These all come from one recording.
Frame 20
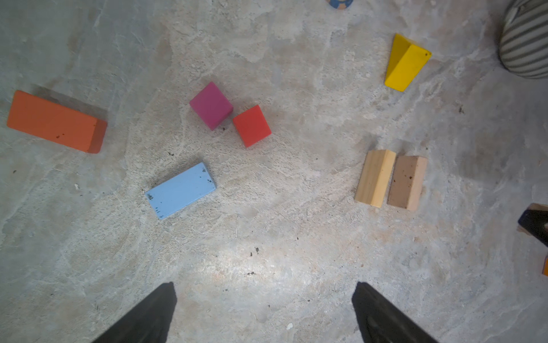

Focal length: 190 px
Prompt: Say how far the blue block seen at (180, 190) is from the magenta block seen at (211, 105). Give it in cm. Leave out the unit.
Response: 8.2

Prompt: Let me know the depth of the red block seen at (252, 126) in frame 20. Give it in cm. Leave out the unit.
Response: 19.3

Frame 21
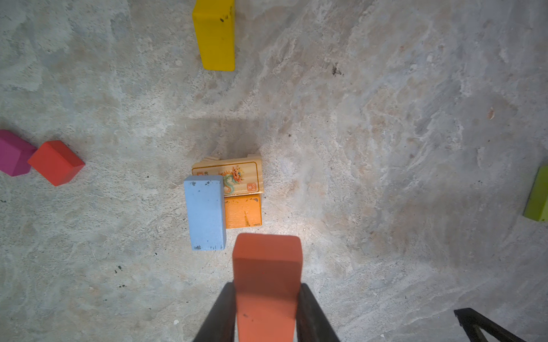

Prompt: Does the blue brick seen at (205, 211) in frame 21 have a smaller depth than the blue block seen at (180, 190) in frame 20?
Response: yes

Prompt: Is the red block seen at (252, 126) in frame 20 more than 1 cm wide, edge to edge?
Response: yes

